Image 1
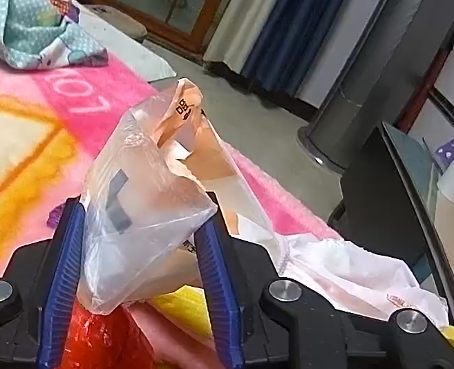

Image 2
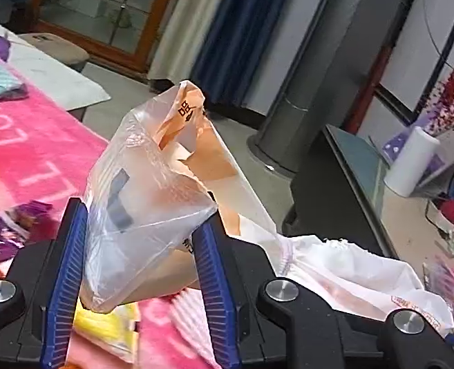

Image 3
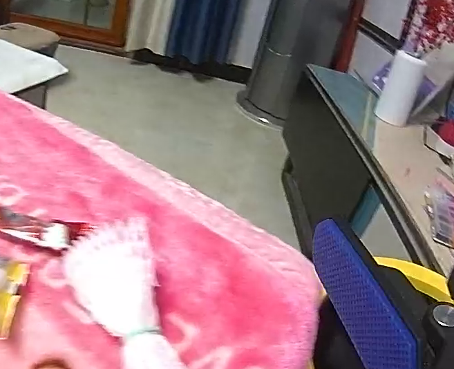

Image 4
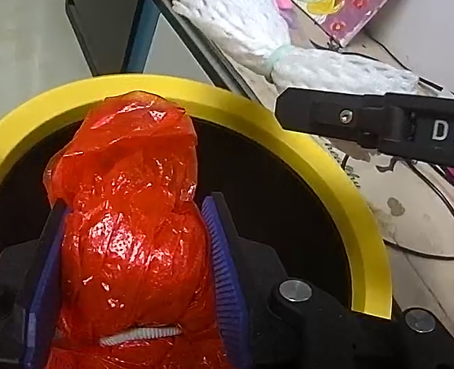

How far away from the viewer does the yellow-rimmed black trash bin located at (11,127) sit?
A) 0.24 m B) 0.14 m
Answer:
A
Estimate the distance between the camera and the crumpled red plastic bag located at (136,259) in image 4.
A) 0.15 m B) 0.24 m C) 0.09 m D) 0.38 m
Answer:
C
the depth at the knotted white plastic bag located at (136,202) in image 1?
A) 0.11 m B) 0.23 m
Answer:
A
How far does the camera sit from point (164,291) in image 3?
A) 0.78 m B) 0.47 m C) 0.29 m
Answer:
C
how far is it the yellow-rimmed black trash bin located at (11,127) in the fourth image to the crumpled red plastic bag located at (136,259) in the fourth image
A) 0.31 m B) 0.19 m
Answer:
B
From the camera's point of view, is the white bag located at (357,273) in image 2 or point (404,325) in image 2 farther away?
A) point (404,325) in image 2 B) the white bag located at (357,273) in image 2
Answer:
B
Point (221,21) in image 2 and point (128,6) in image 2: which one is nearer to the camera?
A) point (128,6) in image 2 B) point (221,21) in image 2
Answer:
B
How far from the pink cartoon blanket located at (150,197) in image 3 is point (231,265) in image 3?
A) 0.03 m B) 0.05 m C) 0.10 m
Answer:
C
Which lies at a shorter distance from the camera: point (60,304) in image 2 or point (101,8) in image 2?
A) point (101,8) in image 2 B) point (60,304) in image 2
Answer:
B
